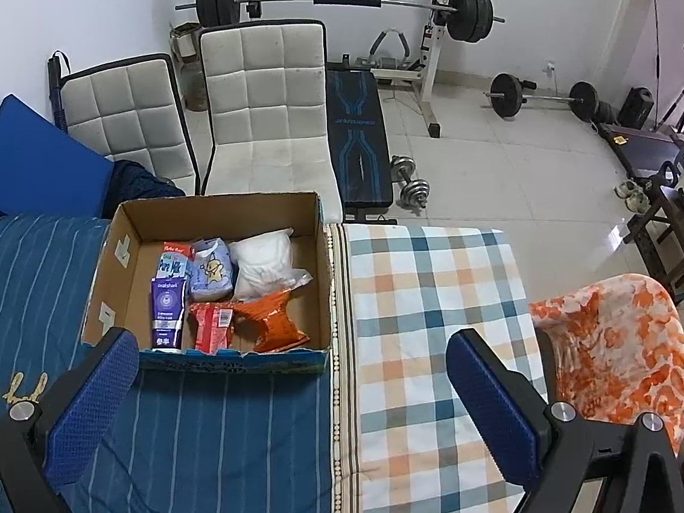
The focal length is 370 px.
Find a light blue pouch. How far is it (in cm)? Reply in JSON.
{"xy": [211, 273], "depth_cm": 56.9}
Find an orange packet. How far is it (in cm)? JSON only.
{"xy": [273, 325], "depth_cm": 50.2}
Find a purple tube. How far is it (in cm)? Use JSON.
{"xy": [167, 313], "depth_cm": 52.8}
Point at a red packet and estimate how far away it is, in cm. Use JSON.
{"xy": [213, 325], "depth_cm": 51.2}
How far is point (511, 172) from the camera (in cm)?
172.7
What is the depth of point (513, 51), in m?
1.94
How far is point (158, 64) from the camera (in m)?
0.93
